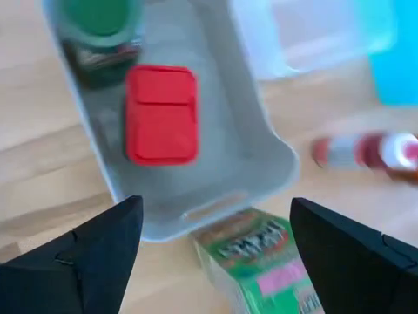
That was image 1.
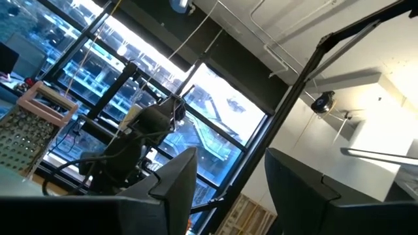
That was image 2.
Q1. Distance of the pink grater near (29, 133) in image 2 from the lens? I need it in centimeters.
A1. Approximately 52.0 cm.

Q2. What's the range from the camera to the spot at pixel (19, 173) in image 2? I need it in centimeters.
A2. It's about 52.0 cm away.

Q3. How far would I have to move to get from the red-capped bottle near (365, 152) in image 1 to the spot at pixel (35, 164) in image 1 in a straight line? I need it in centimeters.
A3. Roughly 29.0 cm in a straight line.

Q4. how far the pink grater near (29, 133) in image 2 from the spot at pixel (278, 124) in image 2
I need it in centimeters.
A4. Around 78.0 cm, point to point.

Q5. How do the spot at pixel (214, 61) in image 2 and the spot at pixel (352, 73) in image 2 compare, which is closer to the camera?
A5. It's the spot at pixel (352, 73) in image 2.

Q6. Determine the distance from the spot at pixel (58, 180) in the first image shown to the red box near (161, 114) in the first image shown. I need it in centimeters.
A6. Estimated: 12.6 cm.

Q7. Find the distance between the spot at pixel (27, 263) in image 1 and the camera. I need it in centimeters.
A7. Estimated at 5.4 cm.

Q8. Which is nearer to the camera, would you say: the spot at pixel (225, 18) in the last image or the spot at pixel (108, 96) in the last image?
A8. Looks like the spot at pixel (108, 96) in the last image.

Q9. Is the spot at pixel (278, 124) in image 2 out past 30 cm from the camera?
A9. yes

